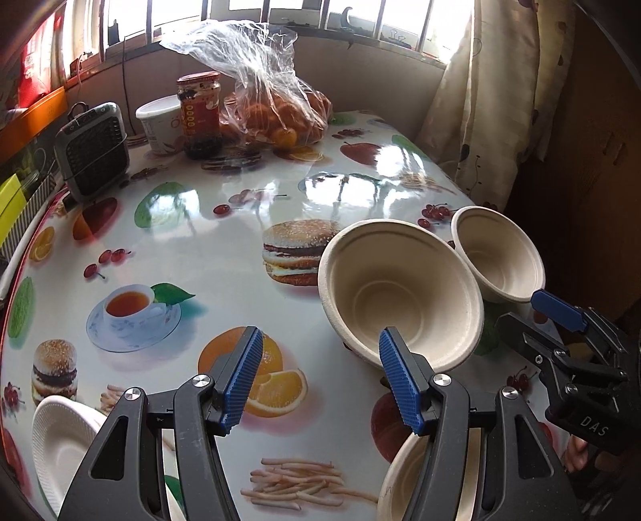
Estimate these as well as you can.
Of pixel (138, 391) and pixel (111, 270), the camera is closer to pixel (138, 391).
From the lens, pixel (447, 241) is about 27 cm away.
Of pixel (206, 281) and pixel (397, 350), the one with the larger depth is pixel (206, 281).
